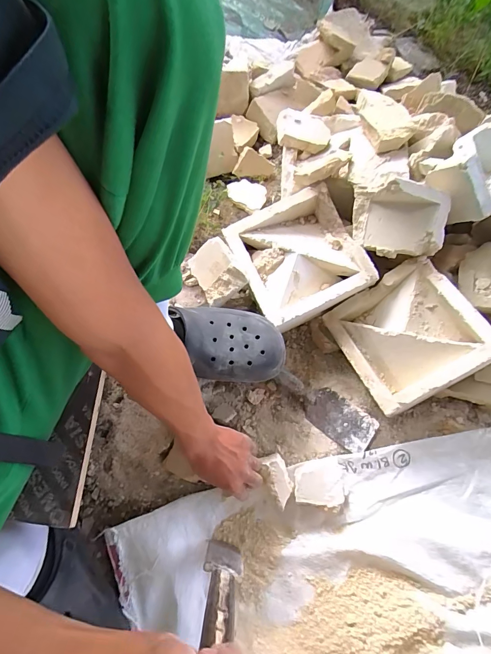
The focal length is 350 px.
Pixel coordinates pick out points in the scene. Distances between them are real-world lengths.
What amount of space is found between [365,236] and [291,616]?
0.600m

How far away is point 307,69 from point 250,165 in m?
0.448

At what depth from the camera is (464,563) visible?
537 millimetres

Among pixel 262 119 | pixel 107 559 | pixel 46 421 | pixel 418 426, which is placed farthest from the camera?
pixel 262 119

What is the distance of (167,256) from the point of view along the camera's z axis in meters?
0.337

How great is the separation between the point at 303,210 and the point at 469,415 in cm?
47.2

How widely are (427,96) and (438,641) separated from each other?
91.9cm

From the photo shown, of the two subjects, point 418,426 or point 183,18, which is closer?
point 183,18

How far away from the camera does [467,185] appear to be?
0.532 metres

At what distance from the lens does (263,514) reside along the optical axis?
57.5cm

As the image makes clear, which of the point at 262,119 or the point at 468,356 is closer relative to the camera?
the point at 468,356

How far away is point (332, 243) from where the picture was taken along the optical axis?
0.614 m

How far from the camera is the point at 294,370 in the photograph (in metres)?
0.644

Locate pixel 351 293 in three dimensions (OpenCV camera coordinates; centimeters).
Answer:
(17.9, -5.7, 59.6)

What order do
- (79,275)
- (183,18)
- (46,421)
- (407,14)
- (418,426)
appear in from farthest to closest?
(407,14)
(418,426)
(46,421)
(79,275)
(183,18)

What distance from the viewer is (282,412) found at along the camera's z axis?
23.91 inches

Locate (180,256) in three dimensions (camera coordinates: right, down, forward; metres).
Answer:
(-0.067, -0.072, 0.359)

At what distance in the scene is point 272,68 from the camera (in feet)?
2.759

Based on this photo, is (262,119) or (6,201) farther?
(262,119)

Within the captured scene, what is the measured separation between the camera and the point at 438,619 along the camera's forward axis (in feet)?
1.663

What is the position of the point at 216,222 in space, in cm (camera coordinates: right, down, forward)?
(-6.1, -21.7, 73.0)

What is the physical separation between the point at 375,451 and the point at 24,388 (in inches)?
20.20

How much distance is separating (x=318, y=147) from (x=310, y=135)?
31 millimetres
